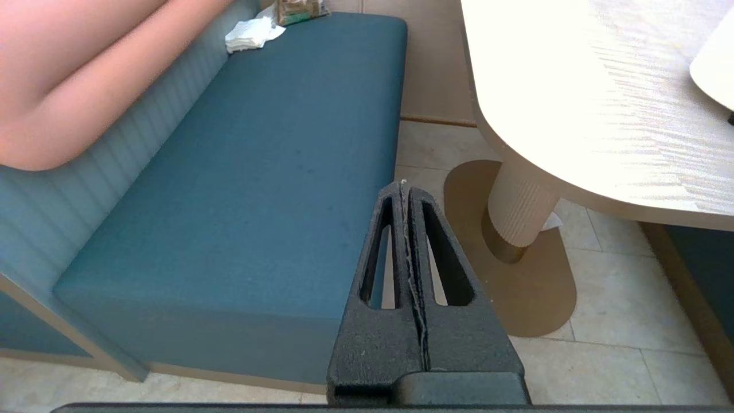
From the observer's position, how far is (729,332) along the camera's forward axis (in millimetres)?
955

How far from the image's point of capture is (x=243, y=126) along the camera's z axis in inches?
33.40

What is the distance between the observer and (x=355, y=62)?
41.79 inches

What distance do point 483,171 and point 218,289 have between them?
112.3 cm

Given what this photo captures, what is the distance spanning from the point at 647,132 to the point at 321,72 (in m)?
0.81

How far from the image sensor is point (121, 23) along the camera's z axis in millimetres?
583

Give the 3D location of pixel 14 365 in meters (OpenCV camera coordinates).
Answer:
(-0.885, 0.389, 0.922)

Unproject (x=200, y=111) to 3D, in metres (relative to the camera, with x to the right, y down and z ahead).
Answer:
(-0.400, -0.238, 0.883)

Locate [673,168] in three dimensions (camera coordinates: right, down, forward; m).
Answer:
(0.308, -0.043, 0.369)

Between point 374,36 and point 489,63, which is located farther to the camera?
point 374,36

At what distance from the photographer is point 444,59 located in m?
1.45

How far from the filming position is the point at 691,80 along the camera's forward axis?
0.49 m

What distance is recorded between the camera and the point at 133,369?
0.83m

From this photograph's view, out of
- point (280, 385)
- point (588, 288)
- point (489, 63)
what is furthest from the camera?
point (588, 288)

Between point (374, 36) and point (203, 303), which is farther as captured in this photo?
point (374, 36)

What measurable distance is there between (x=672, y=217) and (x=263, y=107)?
0.82 meters

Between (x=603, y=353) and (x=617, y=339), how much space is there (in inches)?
2.78

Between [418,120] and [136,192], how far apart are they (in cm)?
121.8

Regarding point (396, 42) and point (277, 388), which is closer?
point (277, 388)

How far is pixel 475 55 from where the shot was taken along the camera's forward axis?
1.650 ft

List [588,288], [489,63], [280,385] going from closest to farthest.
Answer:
[489,63] → [280,385] → [588,288]

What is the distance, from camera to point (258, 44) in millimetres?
1103

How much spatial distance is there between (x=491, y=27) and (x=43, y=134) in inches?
25.48
